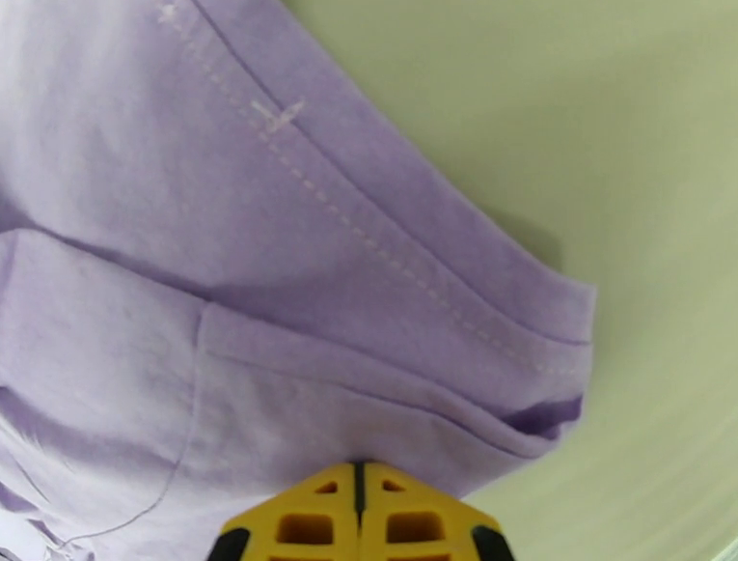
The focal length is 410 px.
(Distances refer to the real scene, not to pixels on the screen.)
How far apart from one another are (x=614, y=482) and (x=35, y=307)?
6.78 inches

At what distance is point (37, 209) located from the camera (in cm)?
7.0

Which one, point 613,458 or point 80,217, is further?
point 613,458

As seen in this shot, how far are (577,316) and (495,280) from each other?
0.070 ft

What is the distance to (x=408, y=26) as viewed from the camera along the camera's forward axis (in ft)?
0.210

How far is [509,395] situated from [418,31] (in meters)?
0.077

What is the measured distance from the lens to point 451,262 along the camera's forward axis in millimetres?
75

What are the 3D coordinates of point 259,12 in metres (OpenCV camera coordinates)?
(-0.021, -0.051, 0.062)

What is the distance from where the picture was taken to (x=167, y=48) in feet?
0.207

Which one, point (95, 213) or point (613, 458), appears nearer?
point (95, 213)

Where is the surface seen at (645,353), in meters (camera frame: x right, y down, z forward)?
(0.070, 0.018, 0.082)

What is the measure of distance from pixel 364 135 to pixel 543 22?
0.045 m

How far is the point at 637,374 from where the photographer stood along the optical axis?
0.084m

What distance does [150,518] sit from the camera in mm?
97

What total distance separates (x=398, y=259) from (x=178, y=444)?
0.229 feet

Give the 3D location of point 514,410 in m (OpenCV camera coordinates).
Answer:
(0.033, 0.029, 0.084)

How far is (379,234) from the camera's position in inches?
2.90

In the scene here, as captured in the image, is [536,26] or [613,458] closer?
[536,26]

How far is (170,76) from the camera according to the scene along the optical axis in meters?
0.065

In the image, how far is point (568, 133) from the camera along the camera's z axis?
69 mm

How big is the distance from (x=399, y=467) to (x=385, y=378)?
25 millimetres
